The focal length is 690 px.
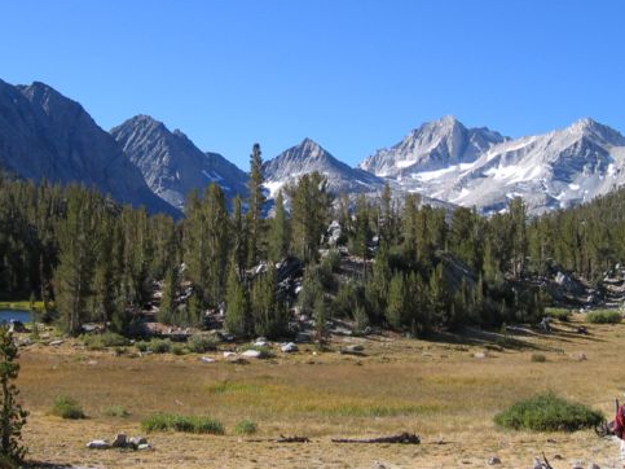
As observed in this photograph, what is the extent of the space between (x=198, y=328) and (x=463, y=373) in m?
35.5

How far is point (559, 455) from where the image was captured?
71.3ft

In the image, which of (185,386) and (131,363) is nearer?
(185,386)

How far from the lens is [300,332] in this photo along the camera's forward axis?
7703cm

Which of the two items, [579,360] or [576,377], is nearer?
[576,377]

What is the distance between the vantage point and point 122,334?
73.1 m

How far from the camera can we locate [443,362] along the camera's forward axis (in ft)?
204

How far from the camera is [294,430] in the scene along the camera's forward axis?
28.5m

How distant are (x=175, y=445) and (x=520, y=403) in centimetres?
1483

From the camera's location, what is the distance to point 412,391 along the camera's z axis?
42718mm

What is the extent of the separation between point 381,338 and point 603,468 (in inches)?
2283

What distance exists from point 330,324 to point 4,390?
62822 mm

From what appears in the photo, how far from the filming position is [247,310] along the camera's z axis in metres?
74.8

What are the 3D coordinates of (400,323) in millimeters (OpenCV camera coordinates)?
(10029, 10237, 81513)

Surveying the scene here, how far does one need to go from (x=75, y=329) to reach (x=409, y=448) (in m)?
57.7

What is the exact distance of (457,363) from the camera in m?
60.6

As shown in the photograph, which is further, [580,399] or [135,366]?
[135,366]

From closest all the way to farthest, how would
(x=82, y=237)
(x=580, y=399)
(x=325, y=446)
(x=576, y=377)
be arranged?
(x=325, y=446)
(x=580, y=399)
(x=576, y=377)
(x=82, y=237)

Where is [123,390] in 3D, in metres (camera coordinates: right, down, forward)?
(-11.12, 9.14, 40.02)

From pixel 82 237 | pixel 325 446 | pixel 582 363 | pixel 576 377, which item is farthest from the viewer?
pixel 82 237

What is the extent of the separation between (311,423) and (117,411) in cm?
897

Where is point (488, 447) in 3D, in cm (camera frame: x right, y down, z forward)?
(581, 708, 2393)

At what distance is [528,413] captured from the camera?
2861 cm
